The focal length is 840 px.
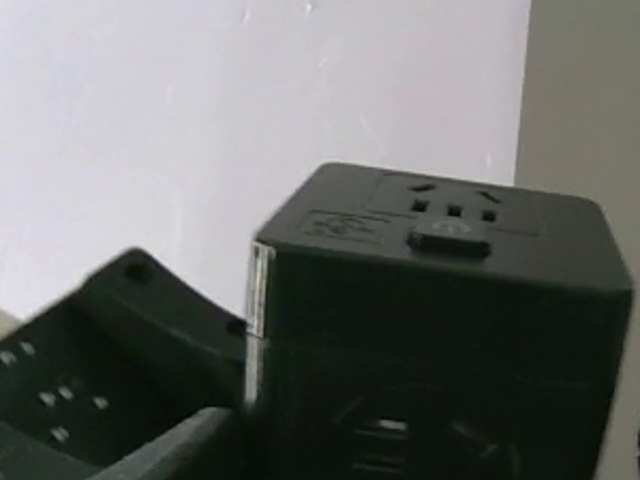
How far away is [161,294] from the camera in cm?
23.9

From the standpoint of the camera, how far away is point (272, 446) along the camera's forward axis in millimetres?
135

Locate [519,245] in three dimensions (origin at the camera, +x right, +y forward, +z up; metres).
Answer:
(0.032, 0.133, -0.001)

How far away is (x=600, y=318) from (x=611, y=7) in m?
0.548

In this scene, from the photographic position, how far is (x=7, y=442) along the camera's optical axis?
187mm

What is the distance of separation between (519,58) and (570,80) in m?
0.184

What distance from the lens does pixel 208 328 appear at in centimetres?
23.2

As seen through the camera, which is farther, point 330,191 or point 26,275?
point 26,275

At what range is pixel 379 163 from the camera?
814 millimetres

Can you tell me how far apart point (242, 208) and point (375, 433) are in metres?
0.671

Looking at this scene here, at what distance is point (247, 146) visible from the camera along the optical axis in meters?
0.801

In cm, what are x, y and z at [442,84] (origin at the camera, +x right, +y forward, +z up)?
(12.1, 82.9, 15.1)

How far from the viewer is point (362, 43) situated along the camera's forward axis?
2.706 ft

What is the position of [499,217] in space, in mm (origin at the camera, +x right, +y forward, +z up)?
(32, 146, 4)

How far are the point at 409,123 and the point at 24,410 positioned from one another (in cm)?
64.9

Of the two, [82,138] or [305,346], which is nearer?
[305,346]

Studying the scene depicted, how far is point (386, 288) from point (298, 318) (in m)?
0.014

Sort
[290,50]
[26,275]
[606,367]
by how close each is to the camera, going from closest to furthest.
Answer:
1. [606,367]
2. [26,275]
3. [290,50]

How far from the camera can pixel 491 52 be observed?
33.01 inches

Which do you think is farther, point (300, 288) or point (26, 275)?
point (26, 275)

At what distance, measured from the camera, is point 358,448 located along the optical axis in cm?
13.2

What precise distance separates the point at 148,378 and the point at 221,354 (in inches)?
1.01

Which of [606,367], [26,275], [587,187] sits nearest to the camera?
[606,367]
